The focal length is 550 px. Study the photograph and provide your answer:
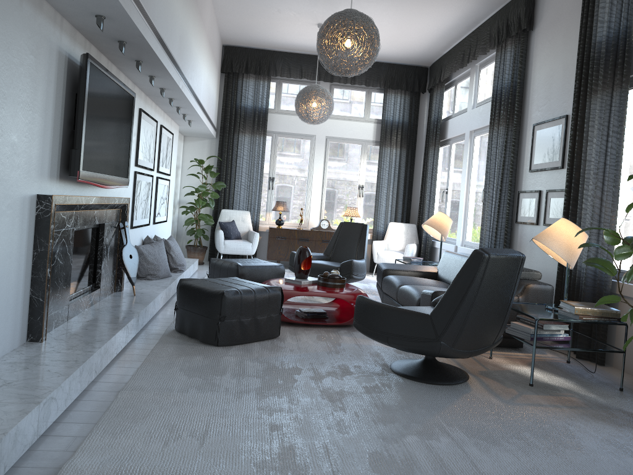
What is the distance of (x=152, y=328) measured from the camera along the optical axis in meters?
3.96

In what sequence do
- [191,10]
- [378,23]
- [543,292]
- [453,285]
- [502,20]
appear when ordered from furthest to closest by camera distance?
[378,23], [502,20], [191,10], [543,292], [453,285]

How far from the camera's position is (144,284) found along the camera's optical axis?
4.92 m

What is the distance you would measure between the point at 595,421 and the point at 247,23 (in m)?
6.17

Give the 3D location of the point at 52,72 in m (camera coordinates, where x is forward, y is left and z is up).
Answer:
(2.90, 1.40, 0.76)

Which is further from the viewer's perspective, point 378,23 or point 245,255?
point 245,255

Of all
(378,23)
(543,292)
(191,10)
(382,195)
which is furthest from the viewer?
(382,195)

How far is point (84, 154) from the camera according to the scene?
3169 mm

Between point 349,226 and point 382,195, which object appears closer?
point 349,226

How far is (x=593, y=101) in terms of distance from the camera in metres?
4.21

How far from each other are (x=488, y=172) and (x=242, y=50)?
14.0ft

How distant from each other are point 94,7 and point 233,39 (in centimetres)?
545

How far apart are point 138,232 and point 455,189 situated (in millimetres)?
4287

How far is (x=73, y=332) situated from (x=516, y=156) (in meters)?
4.37

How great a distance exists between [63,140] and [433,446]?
2.53 meters

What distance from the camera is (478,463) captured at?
2156 mm

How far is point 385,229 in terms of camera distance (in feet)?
28.2

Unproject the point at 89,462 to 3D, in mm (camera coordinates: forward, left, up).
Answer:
(1916, 794, -863)

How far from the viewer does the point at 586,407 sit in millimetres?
2944

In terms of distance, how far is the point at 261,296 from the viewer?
378 centimetres

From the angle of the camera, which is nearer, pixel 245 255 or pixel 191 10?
pixel 191 10

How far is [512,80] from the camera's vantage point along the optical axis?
18.5ft

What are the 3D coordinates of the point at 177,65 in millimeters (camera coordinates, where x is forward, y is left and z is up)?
(4485, 1141, 1230)
